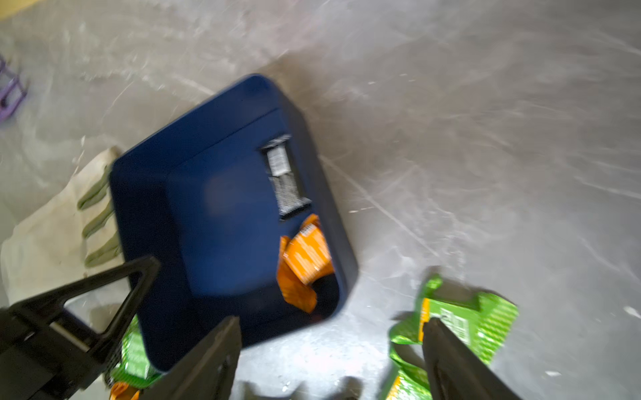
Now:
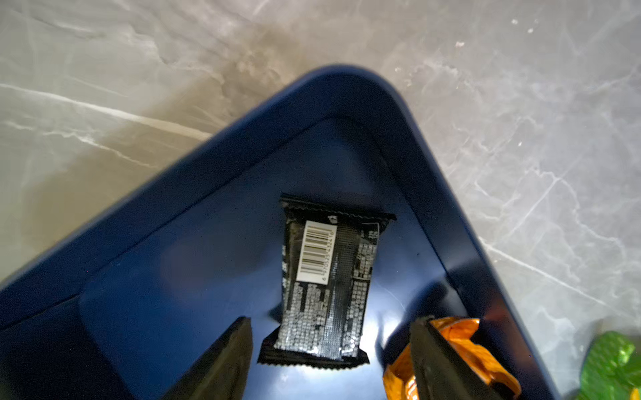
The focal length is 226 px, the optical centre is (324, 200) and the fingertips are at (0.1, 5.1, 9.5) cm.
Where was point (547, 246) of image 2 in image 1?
[404, 206]
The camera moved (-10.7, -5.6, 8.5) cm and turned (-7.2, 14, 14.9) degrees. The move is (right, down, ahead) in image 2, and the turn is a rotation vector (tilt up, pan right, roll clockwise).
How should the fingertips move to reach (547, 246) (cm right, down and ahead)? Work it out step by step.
Match in image 1: (404, 206)
Lens distortion: small
Without the rotation = (404, 206) rotated by (7.2, -14, -14.9) degrees = (342, 165)
Disparity in x = 342 − 547 = -205 px
Pixels from centre = 342 − 324 = 18 px
Depth = (focal length × move right − pixels from centre × move ahead) ÷ disparity = (226 × (-10.7) − 18 × 8.5) ÷ (-205) = (-2418.2 − 153) ÷ (-205) = -2571.2 ÷ (-205) = 12.5 cm
Right of the camera ≈ 12.4 cm
Down from the camera ≈ 2.4 cm
From the fingertips = (right, down, depth) − fingertips = (12.4, 2.4, 12.5) − (0.1, 5.1, 9.5) = (12.3, -2.7, 3.0) cm
Would closing now pinch that exact spot? no
